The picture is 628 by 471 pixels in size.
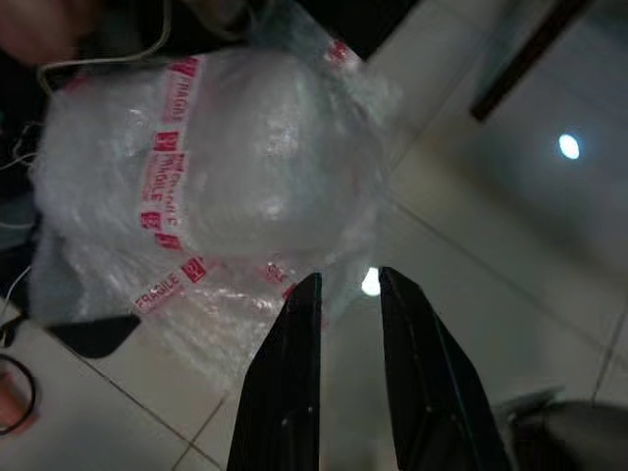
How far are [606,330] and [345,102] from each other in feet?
2.38

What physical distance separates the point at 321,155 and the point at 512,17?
83.4 centimetres

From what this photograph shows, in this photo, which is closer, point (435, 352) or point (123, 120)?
point (435, 352)

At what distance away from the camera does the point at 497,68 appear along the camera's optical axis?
0.96 metres

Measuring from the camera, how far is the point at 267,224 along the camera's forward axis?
1.664ft

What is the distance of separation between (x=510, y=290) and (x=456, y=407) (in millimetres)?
851

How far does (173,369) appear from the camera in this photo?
646 millimetres

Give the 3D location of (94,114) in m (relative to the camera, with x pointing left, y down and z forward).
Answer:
(0.305, -0.167, 0.542)

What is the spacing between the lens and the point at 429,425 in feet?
0.22

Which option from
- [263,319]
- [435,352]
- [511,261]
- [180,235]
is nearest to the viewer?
[435,352]

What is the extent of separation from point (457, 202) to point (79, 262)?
0.73m

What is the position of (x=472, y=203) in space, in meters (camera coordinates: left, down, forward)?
(-0.335, -0.071, 0.863)

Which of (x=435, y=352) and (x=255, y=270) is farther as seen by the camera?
(x=255, y=270)

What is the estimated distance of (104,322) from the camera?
0.65 meters

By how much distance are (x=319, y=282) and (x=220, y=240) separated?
1.498 feet

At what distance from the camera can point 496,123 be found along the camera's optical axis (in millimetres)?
925

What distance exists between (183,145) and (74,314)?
0.35 meters

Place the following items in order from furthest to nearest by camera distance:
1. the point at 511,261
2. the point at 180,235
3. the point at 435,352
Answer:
the point at 511,261, the point at 180,235, the point at 435,352

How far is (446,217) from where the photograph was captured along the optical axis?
84.7cm

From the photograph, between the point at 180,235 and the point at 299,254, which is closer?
the point at 180,235

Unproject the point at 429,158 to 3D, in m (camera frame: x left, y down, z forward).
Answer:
(-0.245, -0.171, 0.875)

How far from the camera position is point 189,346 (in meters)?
0.65

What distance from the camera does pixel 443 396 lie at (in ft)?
0.22
